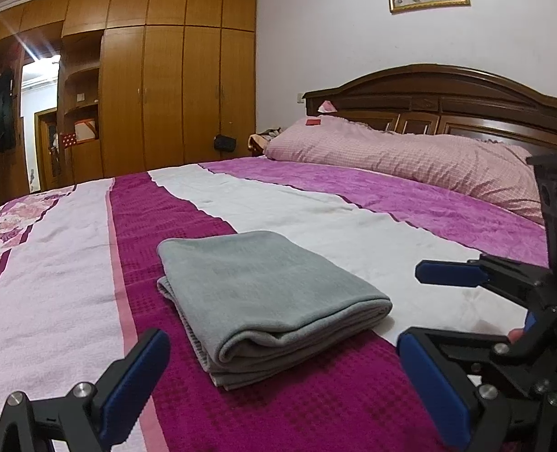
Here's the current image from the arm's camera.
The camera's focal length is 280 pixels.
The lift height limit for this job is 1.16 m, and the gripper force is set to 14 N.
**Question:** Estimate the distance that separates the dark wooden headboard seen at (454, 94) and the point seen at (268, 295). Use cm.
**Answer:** 154.8 cm.

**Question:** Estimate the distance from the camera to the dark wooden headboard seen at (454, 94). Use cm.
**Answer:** 115.9 cm.

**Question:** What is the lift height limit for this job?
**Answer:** The lift height limit is 1.16 m.

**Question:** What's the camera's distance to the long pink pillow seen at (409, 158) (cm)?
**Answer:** 91.0 cm.

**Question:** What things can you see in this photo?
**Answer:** I can see a bed with a long pillow and a headboard, a folded grey cloth, wooden wardrobes and parts of grippers.

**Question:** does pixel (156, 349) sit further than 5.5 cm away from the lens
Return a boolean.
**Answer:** True

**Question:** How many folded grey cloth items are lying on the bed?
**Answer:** There is one folded grey cloth item on the bed.

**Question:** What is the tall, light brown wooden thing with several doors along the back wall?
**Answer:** It is a wardrobe.

